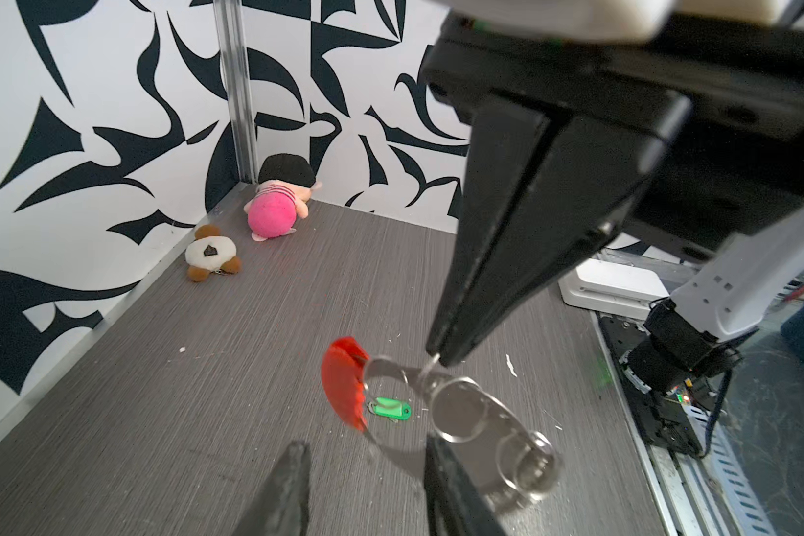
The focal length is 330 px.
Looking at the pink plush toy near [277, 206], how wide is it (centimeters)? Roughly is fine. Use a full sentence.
In reality, the pink plush toy near [277, 206] is 10 centimeters wide.
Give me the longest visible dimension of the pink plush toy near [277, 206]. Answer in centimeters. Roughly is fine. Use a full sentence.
The real-world length of the pink plush toy near [277, 206] comes to approximately 17 centimeters.
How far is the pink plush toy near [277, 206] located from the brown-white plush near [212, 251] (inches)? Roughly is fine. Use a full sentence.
Taking depth into account, the pink plush toy near [277, 206] and the brown-white plush near [212, 251] are 5 inches apart.
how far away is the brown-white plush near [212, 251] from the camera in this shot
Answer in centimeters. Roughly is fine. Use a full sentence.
In camera coordinates, the brown-white plush near [212, 251] has a depth of 53 centimeters.
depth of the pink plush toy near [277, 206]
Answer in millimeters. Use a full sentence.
From where the picture was taken, the pink plush toy near [277, 206] is about 584 millimeters away.
